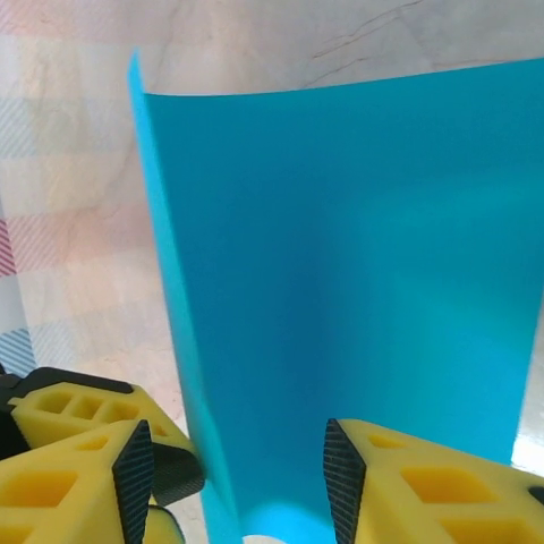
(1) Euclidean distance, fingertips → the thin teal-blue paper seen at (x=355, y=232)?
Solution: 68 millimeters.
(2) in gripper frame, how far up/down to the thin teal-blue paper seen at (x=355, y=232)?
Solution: Up: 26 millimeters.
